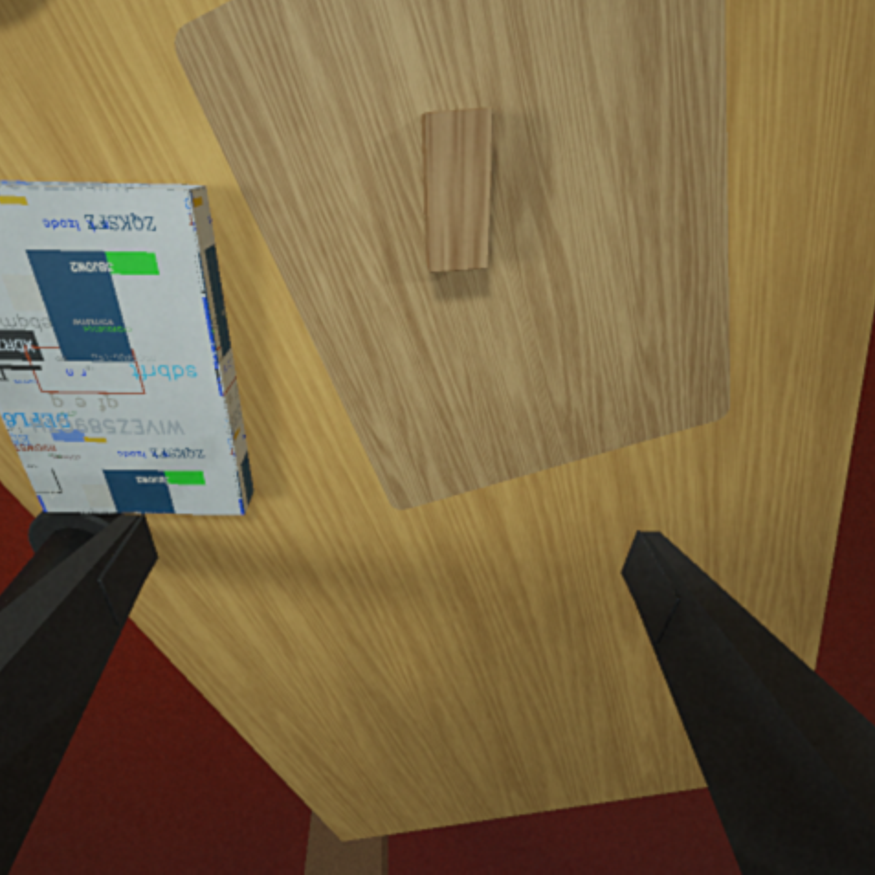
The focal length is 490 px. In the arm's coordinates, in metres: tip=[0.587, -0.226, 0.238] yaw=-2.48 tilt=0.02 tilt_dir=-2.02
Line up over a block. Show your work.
Block: pixel (457, 188)
Spot straight below the gripper: (390, 273)
Offset right in the image ~ 0.036 m
Offset up in the image ~ 0.056 m
Image right, in the arm's axes = (cos(yaw), sin(yaw)) = (cos(-2.48), sin(-2.48)) = (-0.789, -0.614)
Image up, in the arm's axes = (-sin(yaw), cos(yaw)) = (0.614, -0.789)
Move = offset right * image right + offset up * image up = 0.036 * (-0.789, -0.614) + 0.056 * (0.614, -0.789) = (0.006, -0.066) m
Goal = tip + move = (0.587, -0.226) + (0.006, -0.066) = (0.593, -0.292) m
Length of the move = sqrt(0.006**2 + (-0.066)**2) = 0.066 m
Already lined up (within 0.02 m)? 0.066 >= 0.02, so no
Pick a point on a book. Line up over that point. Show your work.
Book: pixel (98, 336)
Spot straight below the gripper: (390, 273)
Offset right in the image ~ -0.194 m
Offset up in the image ~ -0.039 m
Image right, in the arm's axes = (cos(yaw), sin(yaw)) = (cos(-2.48), sin(-2.48)) = (-0.789, -0.614)
Image up, in the arm's axes = (-sin(yaw), cos(yaw)) = (0.614, -0.789)
Move = offset right * image right + offset up * image up = -0.194 * (-0.789, -0.614) + (-0.039) * (0.614, -0.789) = (0.129, 0.150) m
Goal = tip + move = (0.587, -0.226) + (0.129, 0.150) = (0.716, -0.076) m
Length of the move = sqrt(0.129**2 + 0.150**2) = 0.198 m
Already lined up (within 0.02 m)? 0.198 >= 0.02, so no
